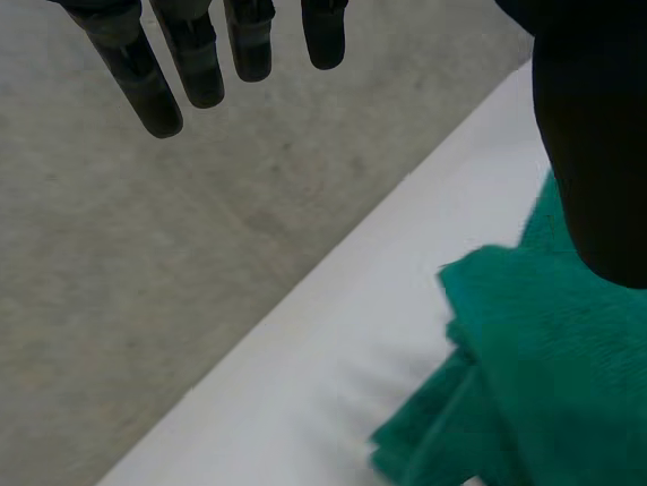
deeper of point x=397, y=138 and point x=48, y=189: point x=397, y=138
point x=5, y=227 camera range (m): 0.53
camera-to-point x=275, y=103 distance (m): 0.67
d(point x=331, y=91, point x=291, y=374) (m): 0.47
